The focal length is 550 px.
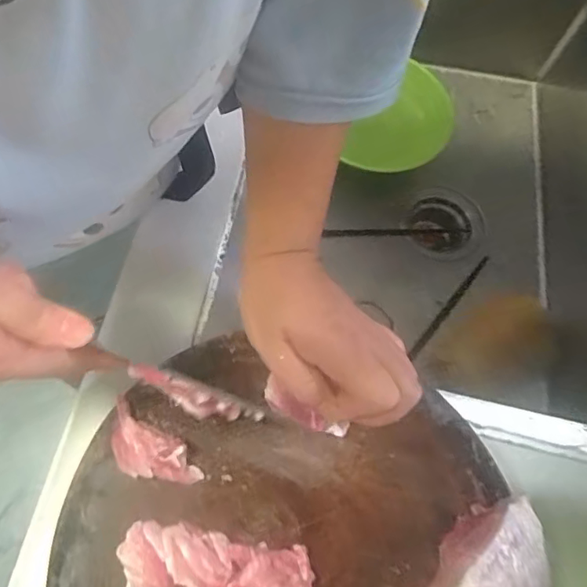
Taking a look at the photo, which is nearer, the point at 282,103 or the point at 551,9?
the point at 282,103

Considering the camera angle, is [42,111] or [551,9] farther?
[551,9]

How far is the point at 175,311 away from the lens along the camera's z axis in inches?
17.39

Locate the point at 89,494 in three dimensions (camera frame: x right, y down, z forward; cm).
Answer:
(-13.3, 12.5, 35.8)

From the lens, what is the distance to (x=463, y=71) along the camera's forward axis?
2.809 feet

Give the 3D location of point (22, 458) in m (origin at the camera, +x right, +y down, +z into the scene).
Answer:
(-0.588, 0.345, 1.169)

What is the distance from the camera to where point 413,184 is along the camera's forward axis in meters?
0.795

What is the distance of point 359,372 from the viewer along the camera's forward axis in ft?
1.138

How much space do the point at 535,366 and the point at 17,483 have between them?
1029mm

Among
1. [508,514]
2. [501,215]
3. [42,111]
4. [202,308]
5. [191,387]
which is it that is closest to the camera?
[42,111]

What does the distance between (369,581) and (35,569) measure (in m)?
0.216

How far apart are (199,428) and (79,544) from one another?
0.322 ft

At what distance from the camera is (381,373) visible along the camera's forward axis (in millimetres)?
348

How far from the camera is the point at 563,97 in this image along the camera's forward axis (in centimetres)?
78.3

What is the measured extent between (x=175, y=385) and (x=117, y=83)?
172mm

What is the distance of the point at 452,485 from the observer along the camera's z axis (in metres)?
0.381

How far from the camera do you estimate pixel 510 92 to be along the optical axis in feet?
2.713

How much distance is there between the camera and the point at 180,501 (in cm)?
36.3

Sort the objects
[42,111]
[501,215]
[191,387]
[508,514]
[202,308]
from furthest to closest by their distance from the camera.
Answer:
[501,215], [202,308], [508,514], [191,387], [42,111]

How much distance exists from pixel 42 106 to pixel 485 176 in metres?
0.673

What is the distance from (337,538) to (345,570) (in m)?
0.016

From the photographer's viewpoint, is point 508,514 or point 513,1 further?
point 513,1

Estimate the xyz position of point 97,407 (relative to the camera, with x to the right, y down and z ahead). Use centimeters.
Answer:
(-15.0, 8.3, 41.1)
